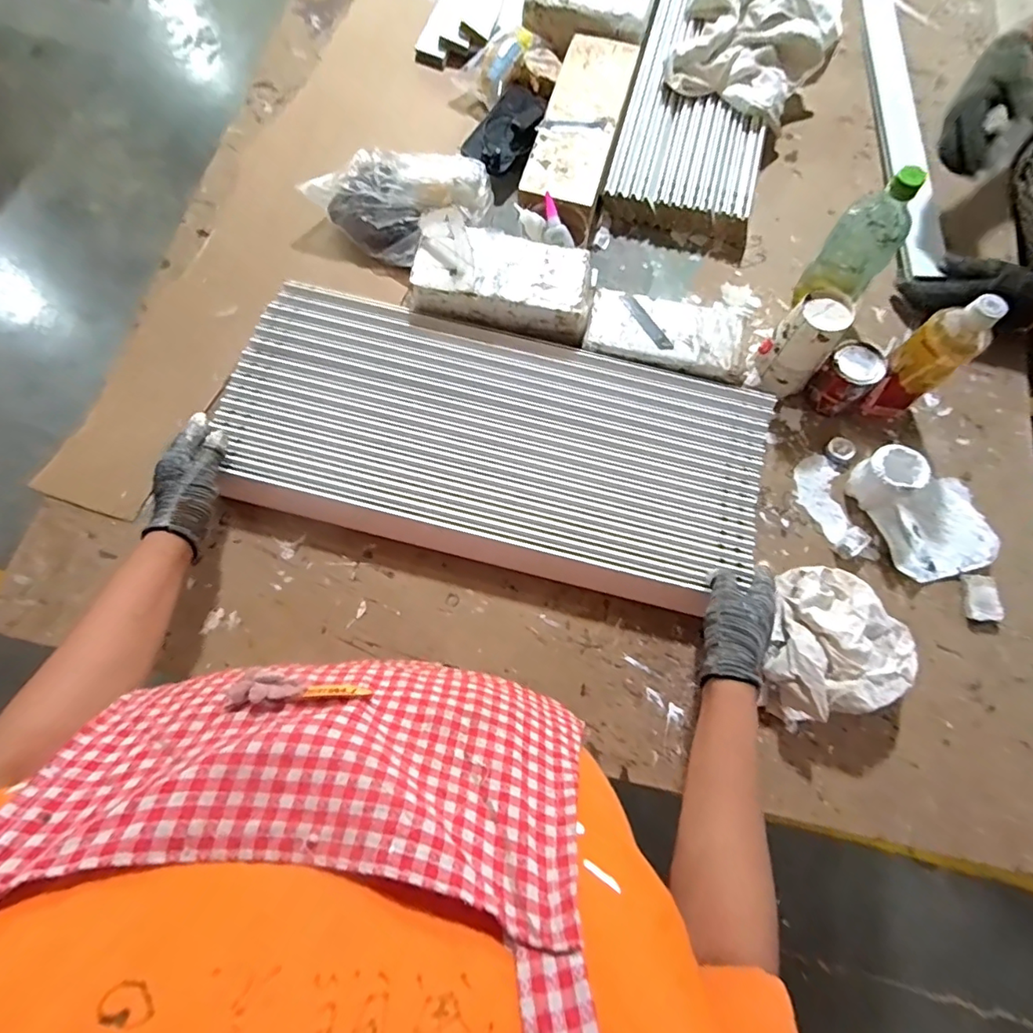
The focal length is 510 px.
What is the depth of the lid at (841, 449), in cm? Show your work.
Edges: (829, 440), (851, 460)
Physical size: about 3.9 cm
Size in pixels = sqrt((851 - 829)^2 + (460 - 440)^2) = 30 px
Depth = focal length * physical size / size in pixels = 510 * 3.9 / 30 = 66.3 cm
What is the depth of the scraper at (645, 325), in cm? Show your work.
Edges: (623, 294), (669, 350)
Physical size: about 9.4 cm
Size in pixels = sqrt((669 - 623)^2 + (350 - 294)^2) = 72 px
Depth = focal length * physical size / size in pixels = 510 * 9.4 / 72 = 66.6 cm
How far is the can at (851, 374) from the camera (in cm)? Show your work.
Edges: (812, 408), (877, 349)
Physical size: about 11.3 cm
Size in pixels = sqrt((877 - 812)^2 + (408 - 349)^2) = 88 px
Depth = focal length * physical size / size in pixels = 510 * 11.3 / 88 = 65.5 cm
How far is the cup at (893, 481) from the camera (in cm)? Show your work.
Edges: (844, 494), (925, 457)
Physical size: about 10.6 cm
Size in pixels = sqrt((925 - 844)^2 + (494 - 457)^2) = 89 px
Depth = focal length * physical size / size in pixels = 510 * 10.6 / 89 = 60.7 cm
